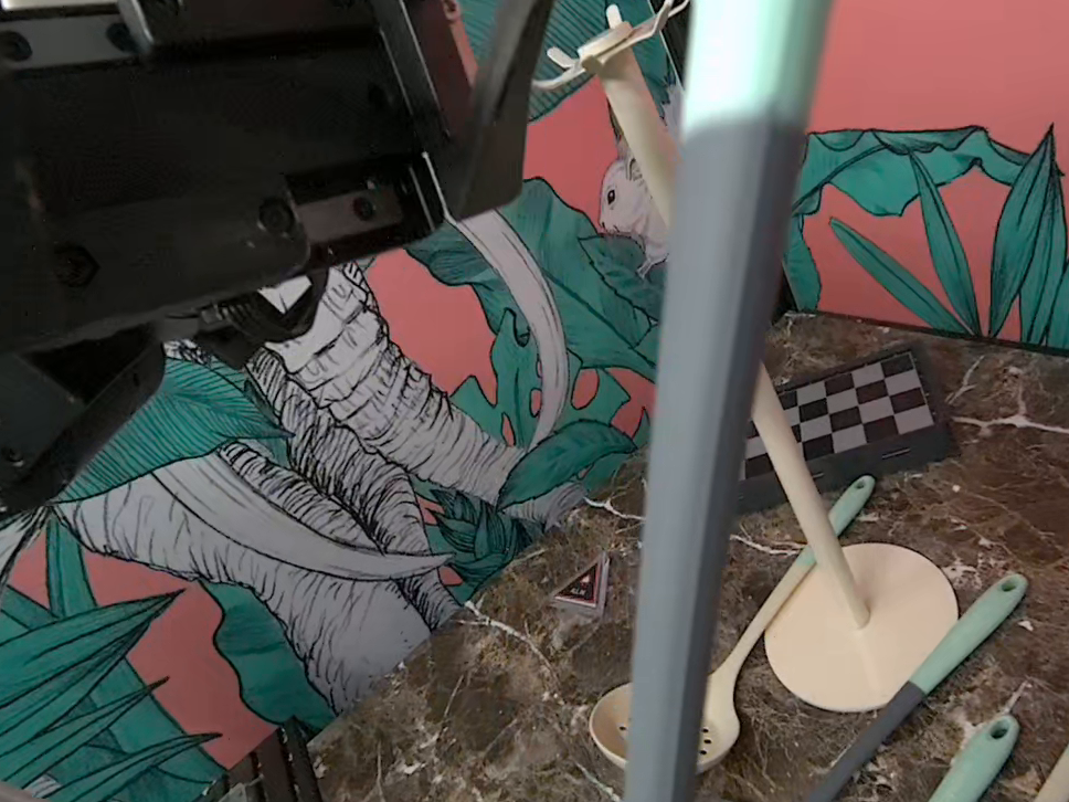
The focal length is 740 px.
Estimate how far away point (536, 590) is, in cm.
73.5
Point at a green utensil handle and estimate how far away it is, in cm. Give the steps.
Position in the image: (993, 609)
Endpoints: (915, 685), (1024, 576)
Size in pixels = sqrt((1024 - 915)^2 + (685 - 576)^2) = 154 px
Real size ≈ 10.7 cm
Depth = focal length * real size / size in pixels = 740 * 10.7 / 154 = 51.4 cm
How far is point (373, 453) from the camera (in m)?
0.74
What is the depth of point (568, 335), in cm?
83.2
